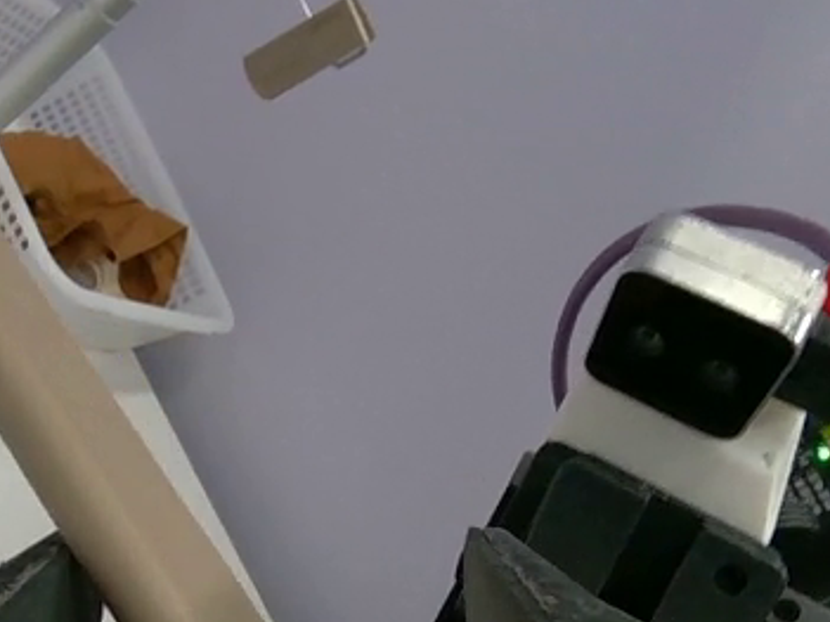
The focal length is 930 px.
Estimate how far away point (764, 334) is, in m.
0.198
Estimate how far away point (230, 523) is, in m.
0.914
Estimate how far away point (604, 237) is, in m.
0.766
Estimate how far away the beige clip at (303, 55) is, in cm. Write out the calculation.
True size ~ 5.7 cm
Edge pixels: (253, 87), (368, 16)
Size in pixels = sqrt((368 - 253)**2 + (87 - 16)**2) = 135 px
Depth = focal length * true size / size in pixels = 930 * 5.7 / 135 = 39.3 cm
